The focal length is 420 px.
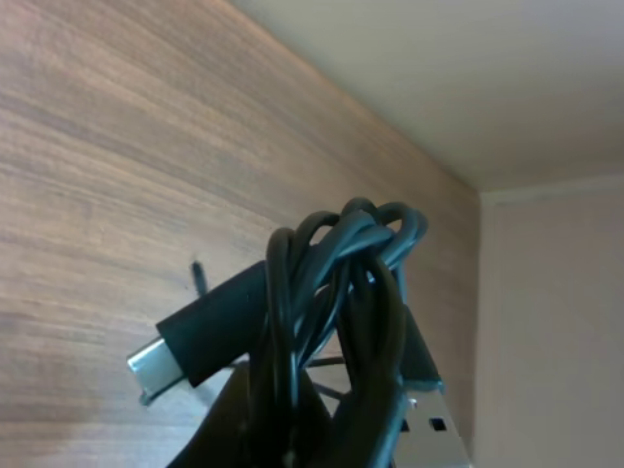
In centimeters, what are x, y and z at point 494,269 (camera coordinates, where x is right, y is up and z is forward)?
(37.4, -7.4, 90.4)

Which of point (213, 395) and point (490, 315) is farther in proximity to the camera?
point (490, 315)

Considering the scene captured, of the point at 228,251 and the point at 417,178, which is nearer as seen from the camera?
the point at 228,251

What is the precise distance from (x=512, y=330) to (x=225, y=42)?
736 millimetres

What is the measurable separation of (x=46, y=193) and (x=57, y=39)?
0.135 m

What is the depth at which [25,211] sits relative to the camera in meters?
0.312

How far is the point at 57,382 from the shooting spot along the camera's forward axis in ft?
1.047

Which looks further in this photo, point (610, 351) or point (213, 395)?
point (610, 351)

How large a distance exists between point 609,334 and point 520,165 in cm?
32.4

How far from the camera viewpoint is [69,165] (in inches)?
13.38

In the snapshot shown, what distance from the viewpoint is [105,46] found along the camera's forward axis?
1.220ft

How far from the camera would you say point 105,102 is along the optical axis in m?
0.367

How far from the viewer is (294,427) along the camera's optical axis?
2.66 inches

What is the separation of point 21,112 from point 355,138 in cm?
44.3

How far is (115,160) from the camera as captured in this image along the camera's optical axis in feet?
1.213

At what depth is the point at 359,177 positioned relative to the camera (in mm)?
638

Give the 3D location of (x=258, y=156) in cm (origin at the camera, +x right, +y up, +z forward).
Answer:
(-6.5, 9.2, 49.6)
